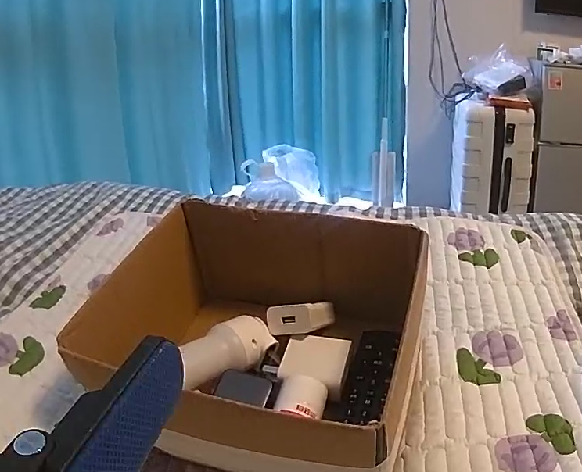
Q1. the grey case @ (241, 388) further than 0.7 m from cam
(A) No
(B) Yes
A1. A

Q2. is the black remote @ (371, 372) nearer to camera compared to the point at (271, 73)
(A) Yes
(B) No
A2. A

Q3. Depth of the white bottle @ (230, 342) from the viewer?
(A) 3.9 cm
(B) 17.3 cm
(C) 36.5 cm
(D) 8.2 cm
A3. C

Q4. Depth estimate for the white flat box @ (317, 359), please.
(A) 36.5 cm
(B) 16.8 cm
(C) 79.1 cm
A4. A

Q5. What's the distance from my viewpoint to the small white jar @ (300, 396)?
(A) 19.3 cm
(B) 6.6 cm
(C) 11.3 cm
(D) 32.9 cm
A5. D

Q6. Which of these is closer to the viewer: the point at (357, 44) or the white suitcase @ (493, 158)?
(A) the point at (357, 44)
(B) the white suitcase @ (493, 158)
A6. B

